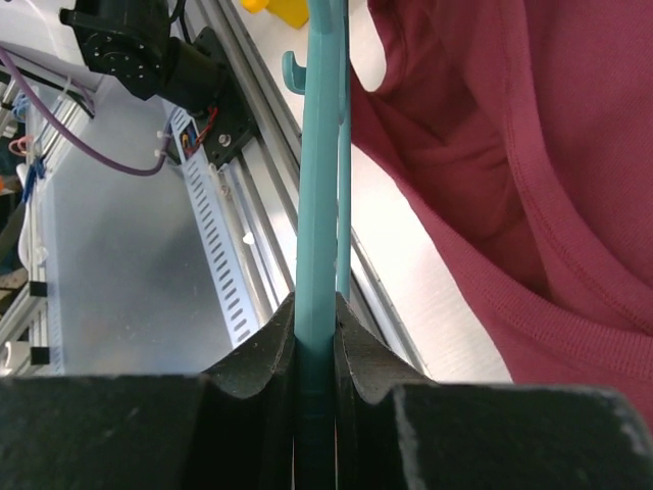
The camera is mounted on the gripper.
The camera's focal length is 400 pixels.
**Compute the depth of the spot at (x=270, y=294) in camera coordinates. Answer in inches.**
13.6 inches

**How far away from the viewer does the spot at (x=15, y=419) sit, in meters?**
0.032 meters

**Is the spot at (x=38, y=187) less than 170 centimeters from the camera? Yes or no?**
Yes

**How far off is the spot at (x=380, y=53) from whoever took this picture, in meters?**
0.323 meters

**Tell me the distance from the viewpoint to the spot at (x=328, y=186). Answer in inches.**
4.2 inches

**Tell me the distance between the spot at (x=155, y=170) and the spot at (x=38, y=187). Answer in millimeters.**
536 millimeters

